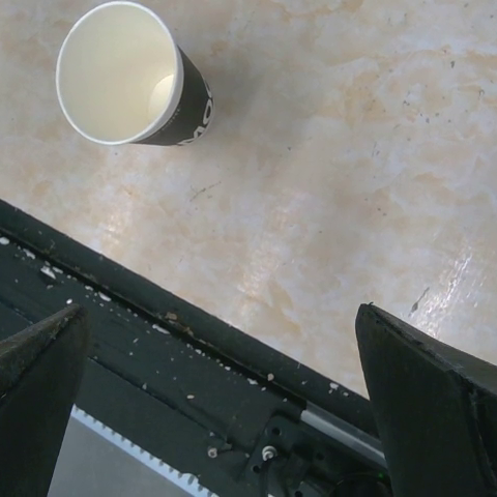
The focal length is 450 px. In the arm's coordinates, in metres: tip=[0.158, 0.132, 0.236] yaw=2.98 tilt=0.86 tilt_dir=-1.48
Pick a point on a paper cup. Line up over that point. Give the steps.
Paper cup: pixel (135, 97)
Spot straight below the gripper: (304, 265)
Gap right in the image ≈ -0.139 m
Gap up in the image ≈ 0.139 m
Image right, in the arm's axes = (cos(yaw), sin(yaw)) = (cos(2.98), sin(2.98)) = (-0.987, 0.161)
Image up, in the arm's axes = (-sin(yaw), cos(yaw)) = (-0.161, -0.987)
Move = gap right × image right + gap up × image up = -0.139 × (-0.987, 0.161) + 0.139 × (-0.161, -0.987) = (0.115, -0.160) m
Target = tip + move = (0.158, 0.132) + (0.115, -0.160) = (0.273, -0.028) m
Length of the move = √(0.115² + (-0.160)²) = 0.197 m
Lined up before the move (within 0.02 m)? 0.197 ≥ 0.02, so no
